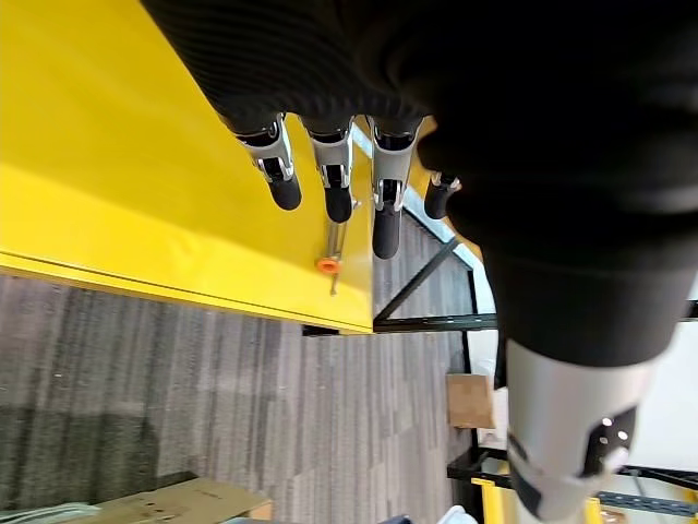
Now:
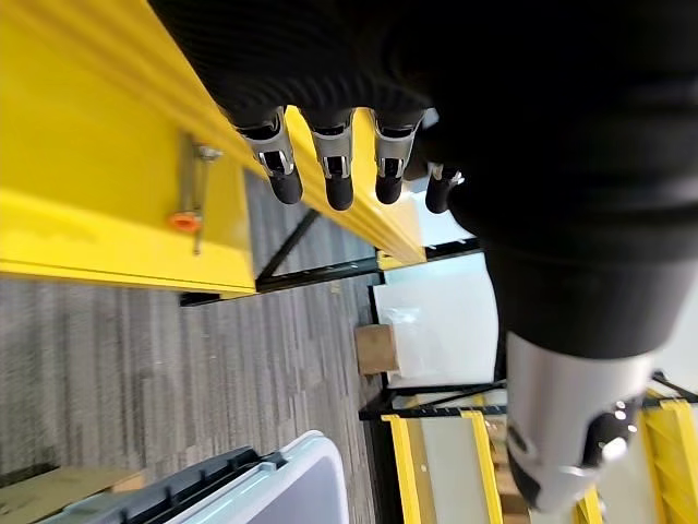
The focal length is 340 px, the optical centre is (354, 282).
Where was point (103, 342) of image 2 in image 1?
[243, 363]
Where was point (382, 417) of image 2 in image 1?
[472, 479]
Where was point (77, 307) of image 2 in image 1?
[230, 330]
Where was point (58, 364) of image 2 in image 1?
[210, 380]
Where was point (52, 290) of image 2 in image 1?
[215, 315]
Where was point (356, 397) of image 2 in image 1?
[444, 451]
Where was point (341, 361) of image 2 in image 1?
[432, 409]
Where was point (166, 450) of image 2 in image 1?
[278, 475]
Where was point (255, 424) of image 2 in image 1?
[351, 462]
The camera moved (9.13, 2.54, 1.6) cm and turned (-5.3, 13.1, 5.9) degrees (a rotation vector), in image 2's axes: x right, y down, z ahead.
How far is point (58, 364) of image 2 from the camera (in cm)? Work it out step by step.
In image 1: (210, 380)
Lens distortion: small
With the camera's turn undone = (210, 380) rotated by (5.3, -13.1, -5.9) degrees = (123, 377)
Disparity in x = 123 - 58 = 65 px
Pixels from centre = 123 - 354 = -231 px
Depth = (focal length * move right - pixels from centre * move ahead) / disparity = (340 * 9.13 - (-231) * 1.6) / 65 = (3104.2 - (-369.6)) / 65 = 3473.8 / 65 = 53.4 cm
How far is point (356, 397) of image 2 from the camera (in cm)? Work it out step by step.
In image 1: (444, 451)
Lens distortion: small
With the camera's turn undone = (444, 451) rotated by (5.3, -13.1, -5.9) degrees = (376, 403)
Disparity in x = 376 - 356 = 20 px
Pixels from centre = 376 - 354 = 22 px
Depth = (focal length * move right - pixels from centre * move ahead) / disparity = (340 * 9.13 - 22 * 1.6) / 20 = (3104.2 - 35.2) / 20 = 3069 / 20 = 153.4 cm
